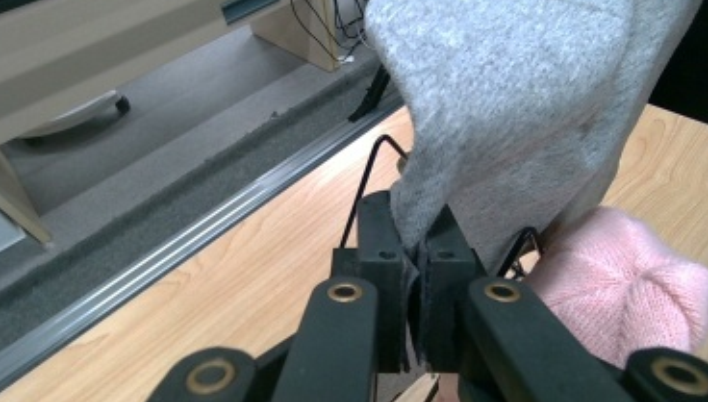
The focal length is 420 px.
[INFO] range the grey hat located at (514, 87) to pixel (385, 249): 4.2 centimetres
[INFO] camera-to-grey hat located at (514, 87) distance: 8.4 centimetres
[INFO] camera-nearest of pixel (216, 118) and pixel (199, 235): pixel (199, 235)
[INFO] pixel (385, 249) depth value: 8.5 centimetres
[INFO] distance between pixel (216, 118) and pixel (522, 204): 154.3 centimetres
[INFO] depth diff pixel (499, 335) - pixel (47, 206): -127.0 centimetres
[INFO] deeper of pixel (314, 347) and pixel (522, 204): pixel (522, 204)
